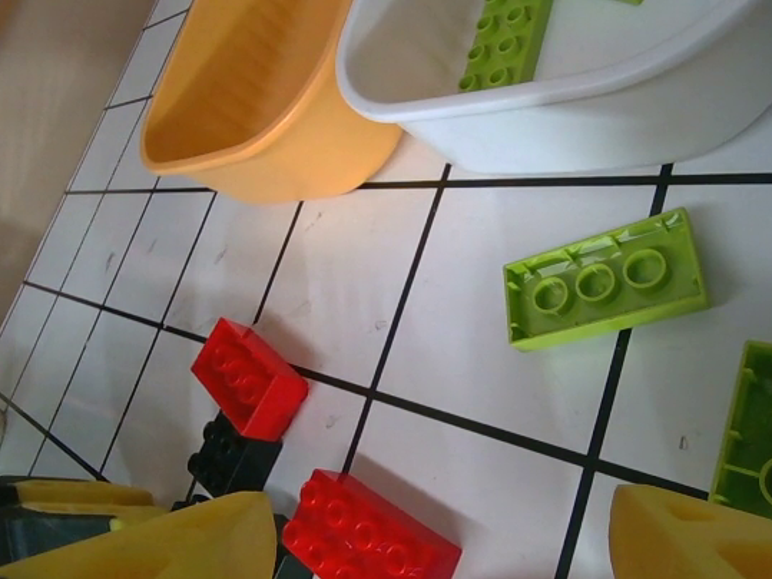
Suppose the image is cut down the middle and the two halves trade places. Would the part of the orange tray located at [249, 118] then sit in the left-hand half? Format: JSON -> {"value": "no"}
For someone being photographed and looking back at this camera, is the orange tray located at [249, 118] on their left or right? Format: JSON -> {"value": "right"}
